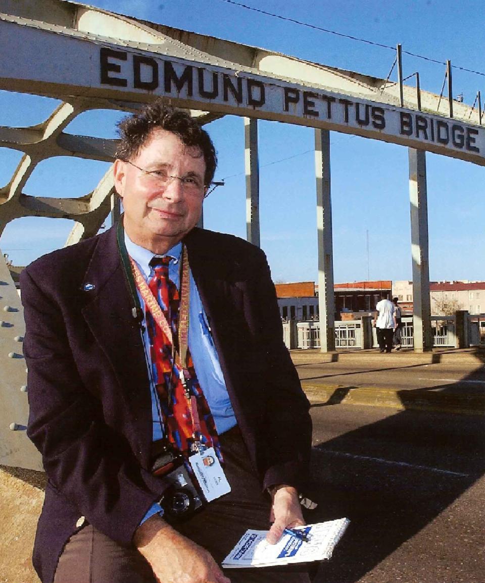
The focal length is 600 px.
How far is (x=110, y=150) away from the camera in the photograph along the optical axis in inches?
996

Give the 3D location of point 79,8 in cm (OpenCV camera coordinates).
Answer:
(-387, -671, 1429)

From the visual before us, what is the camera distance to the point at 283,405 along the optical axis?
2459mm

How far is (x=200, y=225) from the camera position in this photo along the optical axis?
18.2 meters

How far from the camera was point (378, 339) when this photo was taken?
1980cm

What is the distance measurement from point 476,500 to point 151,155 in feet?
12.1

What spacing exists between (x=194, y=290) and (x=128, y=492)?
0.84 metres

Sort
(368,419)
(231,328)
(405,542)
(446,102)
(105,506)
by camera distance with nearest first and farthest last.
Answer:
(105,506), (231,328), (405,542), (368,419), (446,102)

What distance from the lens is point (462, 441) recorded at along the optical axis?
6254 millimetres

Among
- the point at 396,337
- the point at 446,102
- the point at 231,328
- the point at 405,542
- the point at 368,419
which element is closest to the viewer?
the point at 231,328

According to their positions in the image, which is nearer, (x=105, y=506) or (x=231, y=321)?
(x=105, y=506)

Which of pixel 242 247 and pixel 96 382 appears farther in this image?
pixel 242 247

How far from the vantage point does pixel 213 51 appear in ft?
56.4

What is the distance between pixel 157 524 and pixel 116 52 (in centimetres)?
758

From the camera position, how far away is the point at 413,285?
1870 cm

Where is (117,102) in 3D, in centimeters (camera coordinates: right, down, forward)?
(-416, -628, 2006)

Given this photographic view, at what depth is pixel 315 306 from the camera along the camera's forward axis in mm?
68688

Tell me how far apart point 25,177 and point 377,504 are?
2683 centimetres

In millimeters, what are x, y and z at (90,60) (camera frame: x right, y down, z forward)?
(-2019, -3077, 8023)

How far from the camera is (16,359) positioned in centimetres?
323

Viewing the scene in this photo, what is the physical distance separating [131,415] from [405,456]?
14.0ft

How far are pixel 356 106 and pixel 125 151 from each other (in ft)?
30.4
